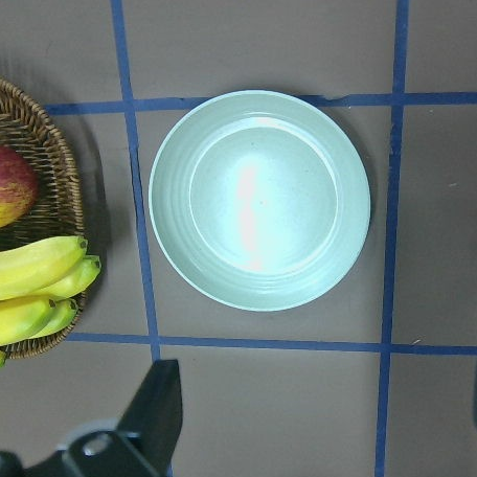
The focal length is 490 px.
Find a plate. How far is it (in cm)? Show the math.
Pixel: (258, 187)
Edges: (149, 200), (369, 200)
Size in the image = 369 − 149 = 220 px
Actual size ≈ 19.6 cm
Distance from the camera = focal length × actual size ÷ size in the image = 490 × 19.6 ÷ 220 = 43.7 cm
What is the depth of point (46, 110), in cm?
45.1
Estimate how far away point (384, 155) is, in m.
0.429
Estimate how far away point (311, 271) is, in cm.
46.0
